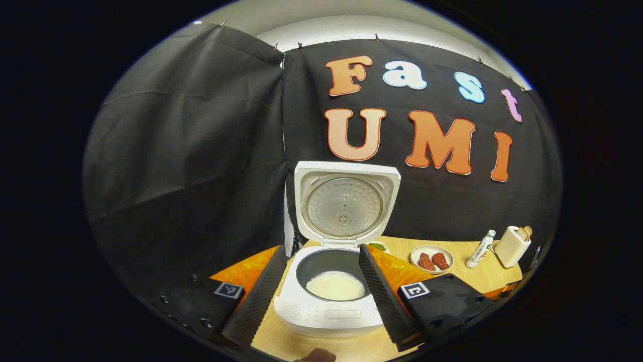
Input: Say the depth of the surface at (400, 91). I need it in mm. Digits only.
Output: 618
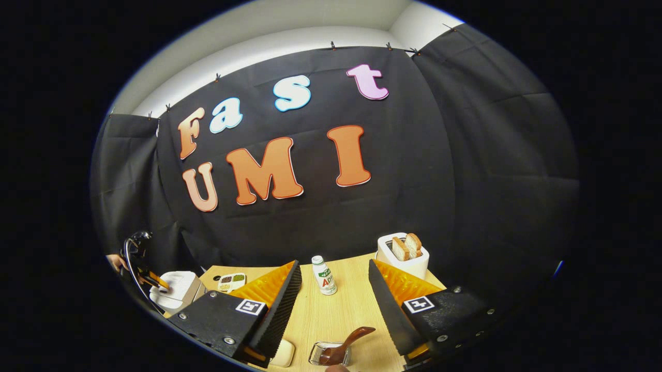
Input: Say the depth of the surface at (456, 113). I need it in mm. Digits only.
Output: 578
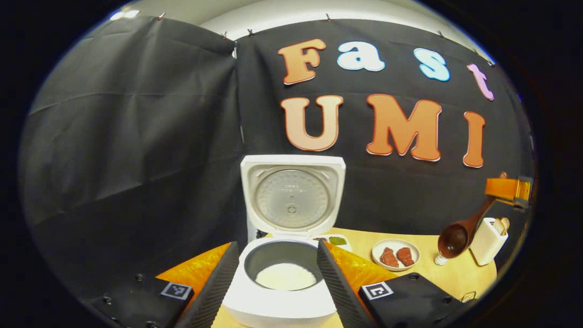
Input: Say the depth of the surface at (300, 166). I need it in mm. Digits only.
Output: 372
